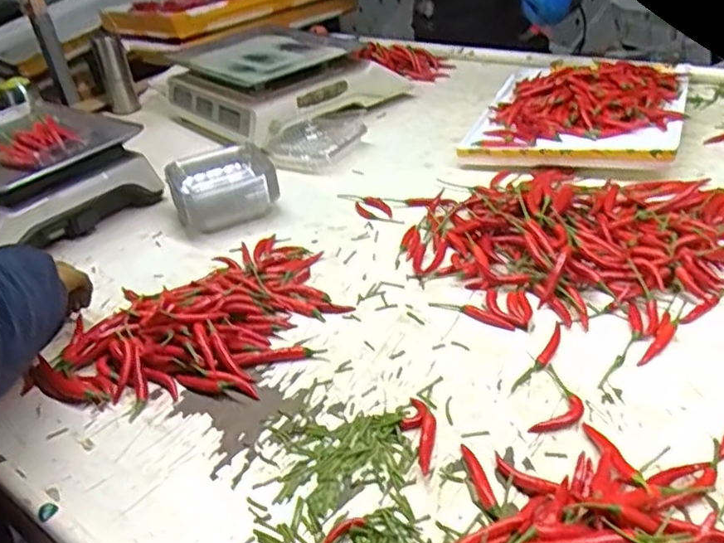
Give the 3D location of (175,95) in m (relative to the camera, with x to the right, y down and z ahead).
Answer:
(-0.389, -0.367, 1.394)

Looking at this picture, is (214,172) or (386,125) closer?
(214,172)

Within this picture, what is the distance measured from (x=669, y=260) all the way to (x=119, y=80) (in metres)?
1.312

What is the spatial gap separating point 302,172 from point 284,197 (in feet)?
0.411

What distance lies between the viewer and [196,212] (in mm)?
913

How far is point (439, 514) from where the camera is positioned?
0.502 meters

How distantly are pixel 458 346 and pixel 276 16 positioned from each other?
1.478 metres

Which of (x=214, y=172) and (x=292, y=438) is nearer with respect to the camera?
(x=292, y=438)

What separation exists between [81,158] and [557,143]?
2.275 feet

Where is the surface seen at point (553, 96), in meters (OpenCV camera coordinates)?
(0.310, -0.283, 1.077)

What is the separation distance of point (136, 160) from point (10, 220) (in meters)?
0.206

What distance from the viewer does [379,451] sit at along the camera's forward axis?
560 mm

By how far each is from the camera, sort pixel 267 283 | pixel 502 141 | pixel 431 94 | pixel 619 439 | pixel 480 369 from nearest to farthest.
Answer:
pixel 619 439, pixel 480 369, pixel 267 283, pixel 502 141, pixel 431 94

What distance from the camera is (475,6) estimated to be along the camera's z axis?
1.659 m

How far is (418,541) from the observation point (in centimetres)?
48.2

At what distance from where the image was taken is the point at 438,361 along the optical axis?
650mm

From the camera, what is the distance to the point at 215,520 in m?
0.519

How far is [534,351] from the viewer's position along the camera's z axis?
64.0cm

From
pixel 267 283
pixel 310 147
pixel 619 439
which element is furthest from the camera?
pixel 310 147

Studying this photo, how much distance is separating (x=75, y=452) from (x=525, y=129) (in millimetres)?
777

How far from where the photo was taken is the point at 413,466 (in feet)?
1.777

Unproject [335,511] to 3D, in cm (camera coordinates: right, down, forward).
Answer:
(-2.1, 18.6, 51.6)

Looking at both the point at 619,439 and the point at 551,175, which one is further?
the point at 551,175
